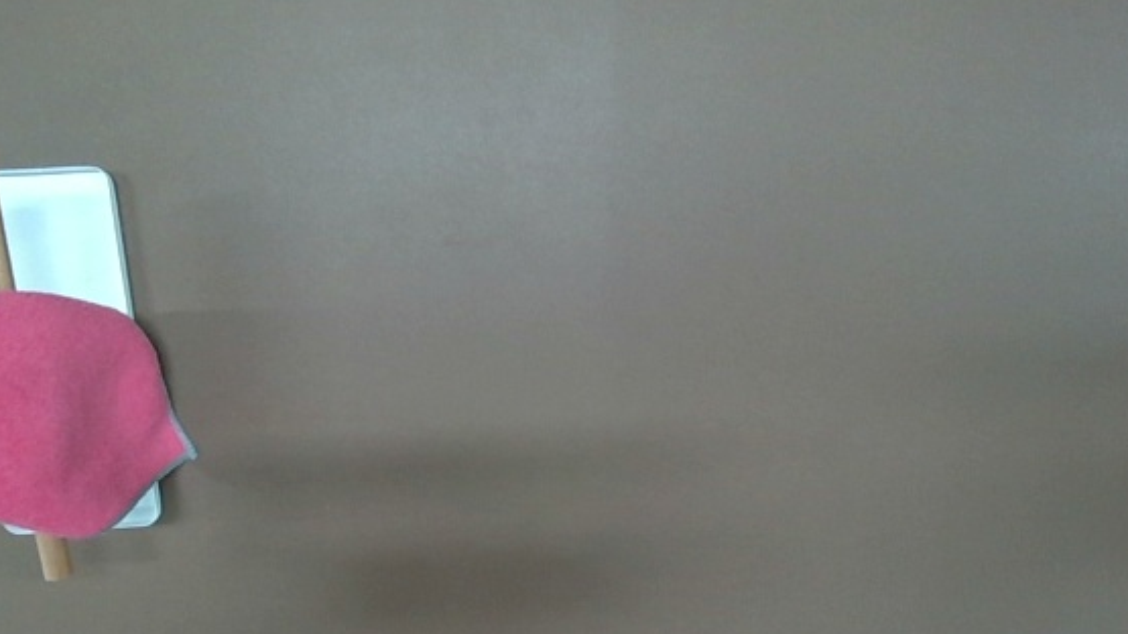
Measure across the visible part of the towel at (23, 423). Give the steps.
Real span ≈ 12.8 cm
Endpoints: (19, 525), (29, 293)
Span in the image = sqrt((29 - 19)^2 + (525 - 293)^2) = 232 px
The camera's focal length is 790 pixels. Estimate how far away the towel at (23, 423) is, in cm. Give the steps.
Depth = focal length * real span / span in the image = 790 * 12.8 / 232 = 43.6 cm
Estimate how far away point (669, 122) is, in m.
0.510
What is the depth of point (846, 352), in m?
0.552
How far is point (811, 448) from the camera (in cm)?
56.7
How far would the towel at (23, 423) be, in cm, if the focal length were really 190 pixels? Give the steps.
Depth = focal length * real span / span in the image = 190 * 12.8 / 232 = 10.5 cm
